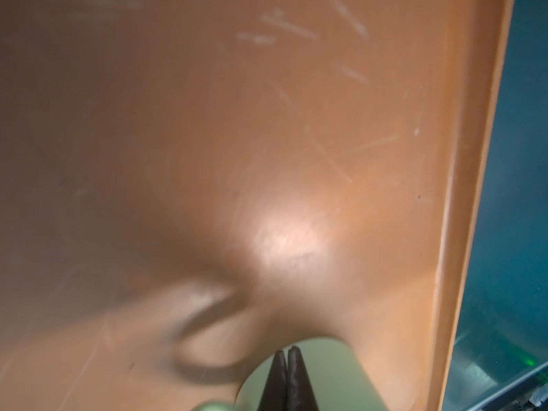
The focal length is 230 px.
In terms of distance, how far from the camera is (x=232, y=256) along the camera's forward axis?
3.69 inches

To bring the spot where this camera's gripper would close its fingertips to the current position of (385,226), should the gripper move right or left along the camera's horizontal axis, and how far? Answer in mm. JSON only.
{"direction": "right", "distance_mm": 50}

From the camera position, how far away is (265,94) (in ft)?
0.26

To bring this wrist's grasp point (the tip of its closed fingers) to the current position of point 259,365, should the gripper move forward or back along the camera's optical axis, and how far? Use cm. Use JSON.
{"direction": "forward", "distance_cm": 2.8}

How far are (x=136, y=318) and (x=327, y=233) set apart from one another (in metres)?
0.09

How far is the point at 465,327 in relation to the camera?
169 mm

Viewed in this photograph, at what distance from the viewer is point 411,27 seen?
0.271 ft

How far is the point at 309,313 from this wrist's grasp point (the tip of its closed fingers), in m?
0.03

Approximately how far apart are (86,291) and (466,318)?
0.778 ft

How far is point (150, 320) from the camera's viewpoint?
0.09 meters

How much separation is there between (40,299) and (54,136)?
0.173 feet

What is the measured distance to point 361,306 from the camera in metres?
0.12

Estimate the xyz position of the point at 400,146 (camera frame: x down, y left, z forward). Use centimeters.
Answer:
(-2.3, -5.4, 9.7)

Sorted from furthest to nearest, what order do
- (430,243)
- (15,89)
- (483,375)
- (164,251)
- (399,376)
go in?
(483,375) → (399,376) → (430,243) → (164,251) → (15,89)

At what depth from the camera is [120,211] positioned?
78 millimetres

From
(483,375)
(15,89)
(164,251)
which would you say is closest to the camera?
(15,89)

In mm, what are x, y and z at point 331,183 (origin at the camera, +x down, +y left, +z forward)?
(-8, -24, 95)

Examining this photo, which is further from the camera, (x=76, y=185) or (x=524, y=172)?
(x=524, y=172)

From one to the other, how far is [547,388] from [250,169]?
491 millimetres

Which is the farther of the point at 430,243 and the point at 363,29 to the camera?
the point at 430,243

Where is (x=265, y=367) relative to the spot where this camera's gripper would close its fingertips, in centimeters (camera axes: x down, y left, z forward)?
(2.3, 1.0, 2.5)

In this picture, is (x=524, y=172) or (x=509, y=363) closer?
(x=524, y=172)

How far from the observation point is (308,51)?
0.253 ft

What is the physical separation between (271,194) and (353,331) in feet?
0.32

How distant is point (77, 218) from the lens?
7.6 centimetres

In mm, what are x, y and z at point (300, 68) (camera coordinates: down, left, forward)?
(-41, -9, 78)

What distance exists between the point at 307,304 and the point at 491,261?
0.448ft
